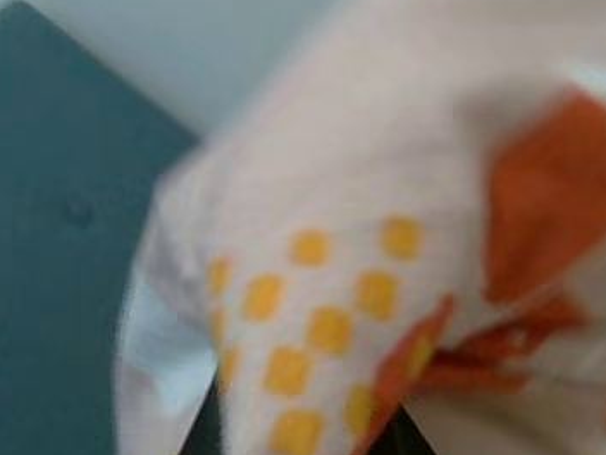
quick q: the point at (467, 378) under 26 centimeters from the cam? yep
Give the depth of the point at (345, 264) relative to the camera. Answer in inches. Close to 3 inches.
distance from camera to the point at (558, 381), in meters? I'd estimate 0.11 meters.
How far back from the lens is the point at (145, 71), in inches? The point at (145, 71) sits about 33 inches away.
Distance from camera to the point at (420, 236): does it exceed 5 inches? nope
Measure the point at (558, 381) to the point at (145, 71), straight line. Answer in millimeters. Straight line: 796 millimeters.
